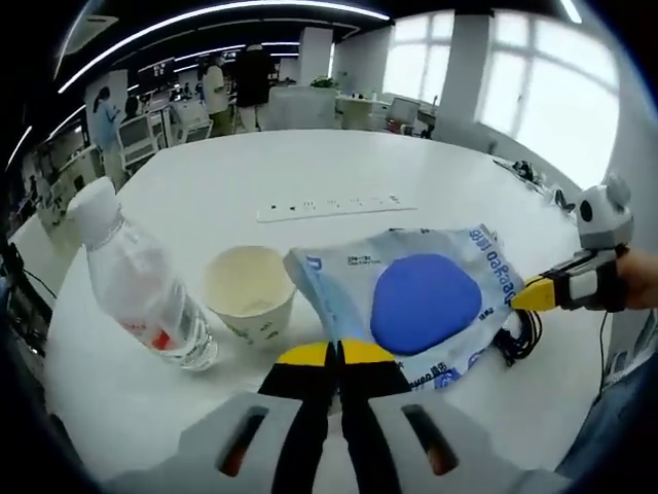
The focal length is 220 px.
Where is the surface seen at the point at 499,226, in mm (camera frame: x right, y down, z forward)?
(381, -43, 399)

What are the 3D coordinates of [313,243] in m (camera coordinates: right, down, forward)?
(-0.031, -0.003, 0.297)

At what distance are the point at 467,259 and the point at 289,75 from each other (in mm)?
6007

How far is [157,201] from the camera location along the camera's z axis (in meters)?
0.344

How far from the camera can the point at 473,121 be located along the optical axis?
1902 millimetres

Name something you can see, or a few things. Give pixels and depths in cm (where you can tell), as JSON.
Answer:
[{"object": "blue-and-white bag", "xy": [411, 298], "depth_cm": 14.0}, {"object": "paper cup", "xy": [249, 290], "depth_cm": 14.0}, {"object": "black cable", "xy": [519, 338]}, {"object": "white power strip", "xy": [334, 208], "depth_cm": 36.5}, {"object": "white table", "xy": [308, 175], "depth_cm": 45.2}, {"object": "clear water bottle", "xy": [139, 283]}]

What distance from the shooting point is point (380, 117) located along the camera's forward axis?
8.386 feet

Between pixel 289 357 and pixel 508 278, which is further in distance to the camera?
pixel 508 278

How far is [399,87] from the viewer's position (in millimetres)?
3010

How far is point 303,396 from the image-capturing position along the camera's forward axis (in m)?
0.064

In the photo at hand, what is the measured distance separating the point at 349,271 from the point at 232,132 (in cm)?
283.5

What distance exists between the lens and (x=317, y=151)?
0.578 meters

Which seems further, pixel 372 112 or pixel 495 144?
pixel 372 112

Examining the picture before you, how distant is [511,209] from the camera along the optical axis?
1.606 ft

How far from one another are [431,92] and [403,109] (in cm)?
70.2

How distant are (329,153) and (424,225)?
35.4 centimetres

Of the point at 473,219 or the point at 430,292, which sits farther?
the point at 473,219

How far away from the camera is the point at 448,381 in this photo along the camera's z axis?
111 millimetres
